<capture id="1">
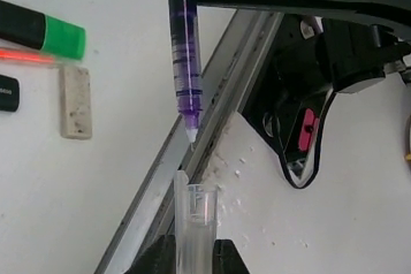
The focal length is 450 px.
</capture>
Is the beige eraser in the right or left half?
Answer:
left
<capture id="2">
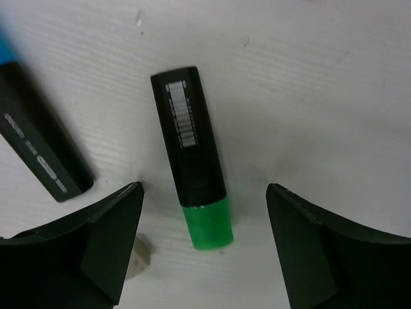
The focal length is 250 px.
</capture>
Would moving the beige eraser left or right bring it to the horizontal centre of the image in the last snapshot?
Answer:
right
